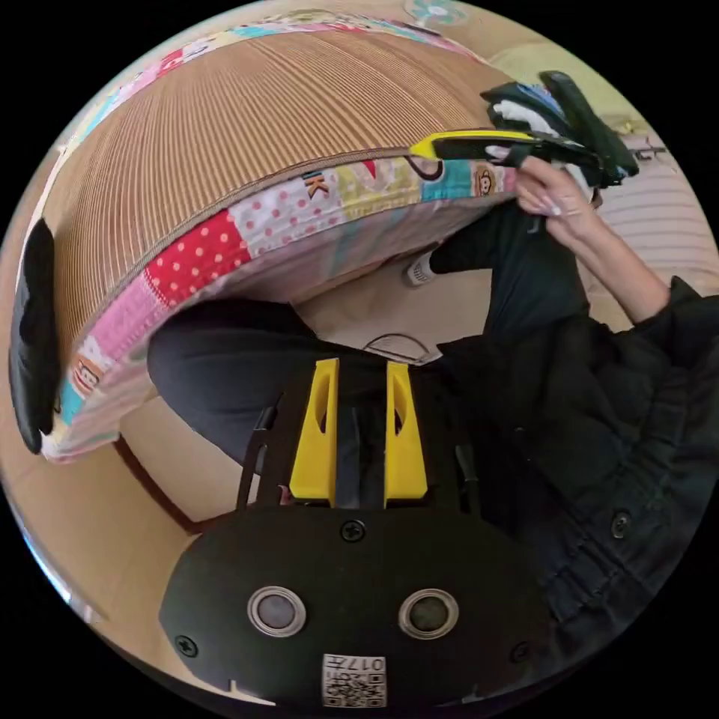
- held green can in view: False.
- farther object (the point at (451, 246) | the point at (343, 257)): point at (451, 246)
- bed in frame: True.
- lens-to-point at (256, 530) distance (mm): 43
